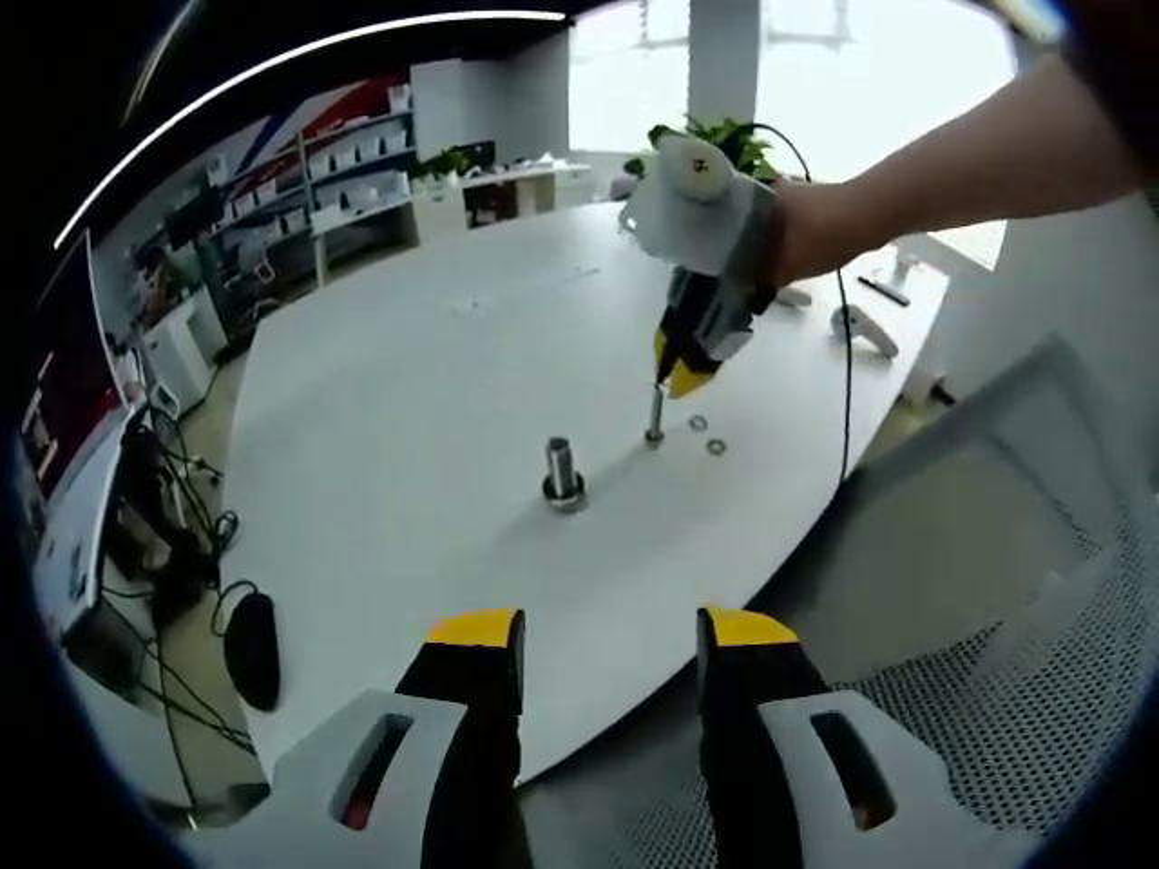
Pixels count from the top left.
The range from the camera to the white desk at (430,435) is 39 cm.
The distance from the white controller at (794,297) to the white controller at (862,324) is 14 cm.
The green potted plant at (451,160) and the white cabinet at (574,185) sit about 116 cm from each other.
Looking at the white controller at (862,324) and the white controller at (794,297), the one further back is the white controller at (794,297).
